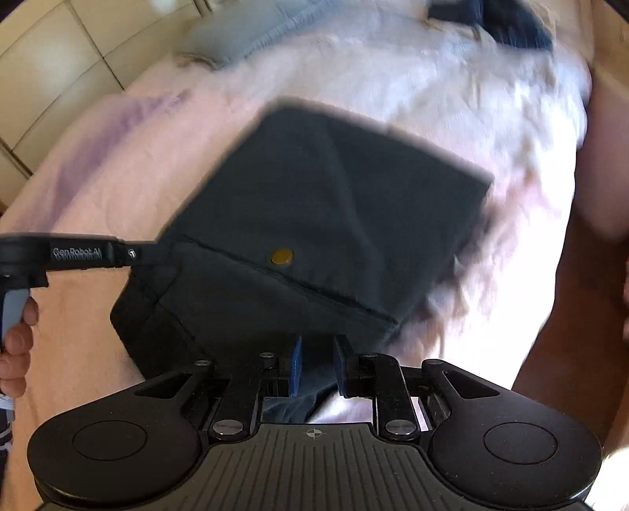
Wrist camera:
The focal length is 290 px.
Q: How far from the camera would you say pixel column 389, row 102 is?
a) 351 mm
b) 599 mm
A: a
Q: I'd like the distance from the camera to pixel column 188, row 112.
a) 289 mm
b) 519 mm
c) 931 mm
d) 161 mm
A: b
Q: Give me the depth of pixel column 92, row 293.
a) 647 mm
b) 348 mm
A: b
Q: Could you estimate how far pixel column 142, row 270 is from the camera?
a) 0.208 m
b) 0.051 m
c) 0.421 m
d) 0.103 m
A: a
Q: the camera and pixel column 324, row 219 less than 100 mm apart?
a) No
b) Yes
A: a
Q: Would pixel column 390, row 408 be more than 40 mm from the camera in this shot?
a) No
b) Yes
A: b
